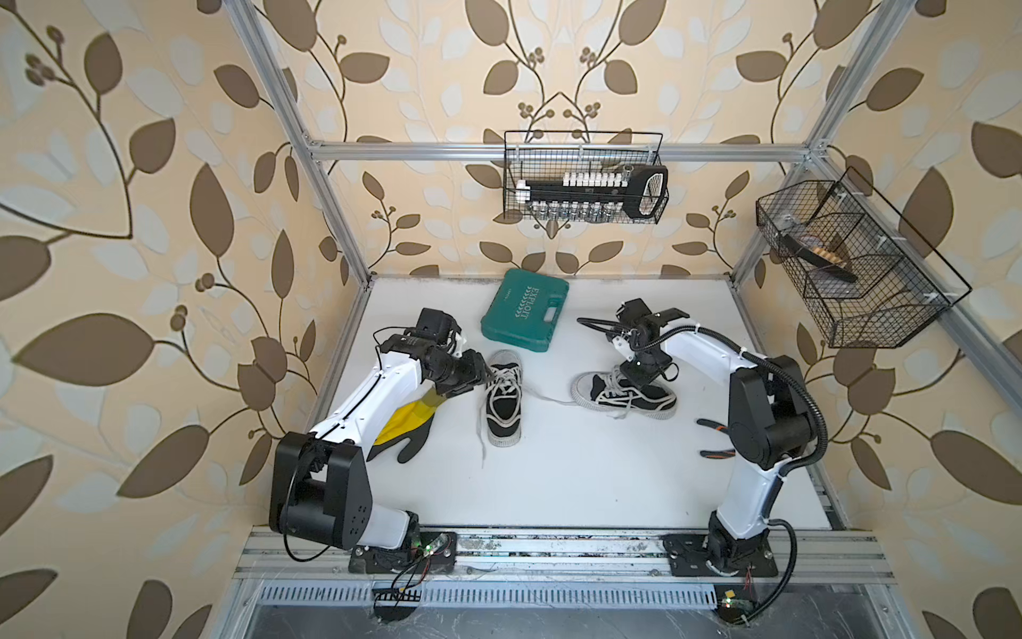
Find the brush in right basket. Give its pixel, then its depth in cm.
(812, 249), 76.2 cm
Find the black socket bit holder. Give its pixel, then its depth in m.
(639, 192), 0.856 m
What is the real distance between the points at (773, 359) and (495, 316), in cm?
69.5
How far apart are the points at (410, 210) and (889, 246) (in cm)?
106.0
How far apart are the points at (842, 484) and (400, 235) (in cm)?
125.5
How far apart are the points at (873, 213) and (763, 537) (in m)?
0.645
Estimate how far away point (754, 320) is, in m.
1.185
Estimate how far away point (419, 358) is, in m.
0.598
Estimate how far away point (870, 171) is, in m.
0.790
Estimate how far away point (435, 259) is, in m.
1.204
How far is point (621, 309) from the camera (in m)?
0.822
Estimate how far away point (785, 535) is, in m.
0.694
